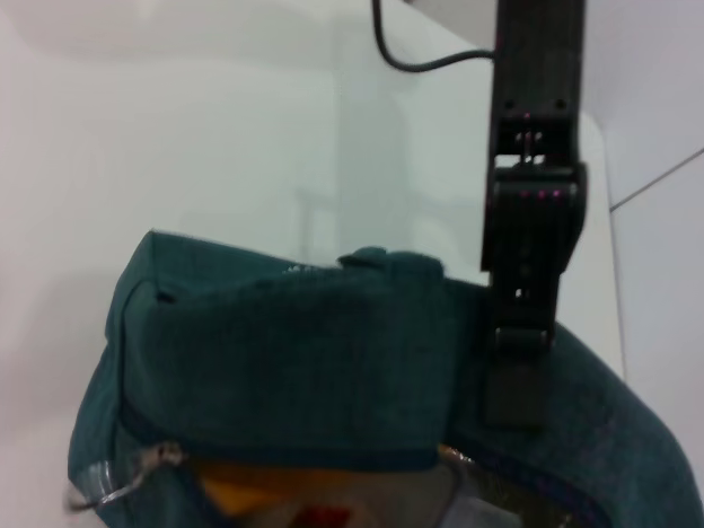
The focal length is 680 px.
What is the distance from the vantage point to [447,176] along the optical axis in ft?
1.778

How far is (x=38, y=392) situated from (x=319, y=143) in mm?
245

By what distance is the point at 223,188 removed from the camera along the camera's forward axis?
429 mm

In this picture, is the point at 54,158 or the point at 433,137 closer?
the point at 54,158

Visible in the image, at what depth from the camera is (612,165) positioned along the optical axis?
0.582m

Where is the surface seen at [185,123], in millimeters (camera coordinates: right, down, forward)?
(-106, -90, 440)

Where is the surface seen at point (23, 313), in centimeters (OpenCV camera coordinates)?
(-16.5, 2.5, 34.8)

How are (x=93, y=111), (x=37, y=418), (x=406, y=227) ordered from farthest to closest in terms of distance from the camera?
(x=406, y=227), (x=93, y=111), (x=37, y=418)

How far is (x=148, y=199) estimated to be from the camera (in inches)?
15.98

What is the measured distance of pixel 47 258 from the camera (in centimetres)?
36.4

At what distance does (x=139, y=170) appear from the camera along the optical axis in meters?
0.412

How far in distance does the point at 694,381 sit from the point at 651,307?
0.213ft

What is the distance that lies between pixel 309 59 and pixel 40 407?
12.23 inches

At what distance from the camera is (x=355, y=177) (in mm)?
488

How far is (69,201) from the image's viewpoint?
15.09 inches

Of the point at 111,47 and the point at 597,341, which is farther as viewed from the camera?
the point at 597,341

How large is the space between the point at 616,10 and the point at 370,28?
0.240 meters
